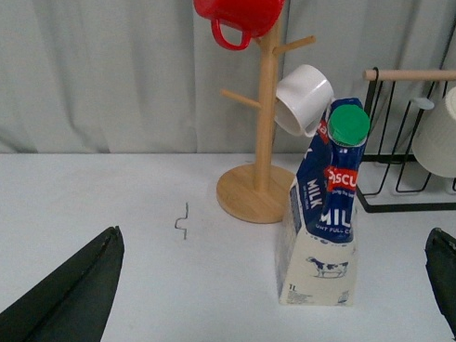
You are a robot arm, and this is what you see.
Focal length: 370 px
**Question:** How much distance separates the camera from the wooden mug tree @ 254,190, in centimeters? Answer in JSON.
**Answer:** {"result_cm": 51.7}

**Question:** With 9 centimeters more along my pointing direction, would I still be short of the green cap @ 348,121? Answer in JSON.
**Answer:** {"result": true}

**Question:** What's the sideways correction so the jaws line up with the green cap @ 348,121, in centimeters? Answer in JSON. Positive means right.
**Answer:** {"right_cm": 7.7}

